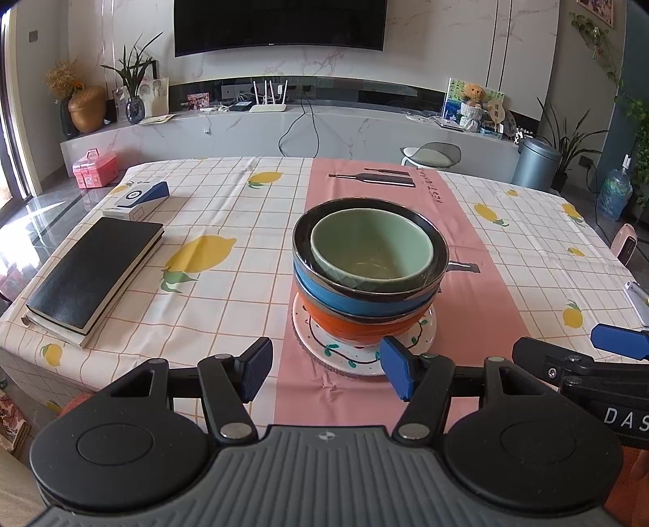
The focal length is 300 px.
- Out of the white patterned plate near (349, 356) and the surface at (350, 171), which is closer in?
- The white patterned plate near (349, 356).
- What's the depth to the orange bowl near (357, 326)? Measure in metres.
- ~0.215 metres.
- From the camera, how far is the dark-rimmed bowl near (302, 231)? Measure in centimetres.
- ~23.6 centimetres.
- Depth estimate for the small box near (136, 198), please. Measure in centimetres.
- ~43.1 centimetres.
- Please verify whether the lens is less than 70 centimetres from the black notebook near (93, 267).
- Yes.
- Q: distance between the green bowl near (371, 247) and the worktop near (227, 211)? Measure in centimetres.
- ~28.4 centimetres.
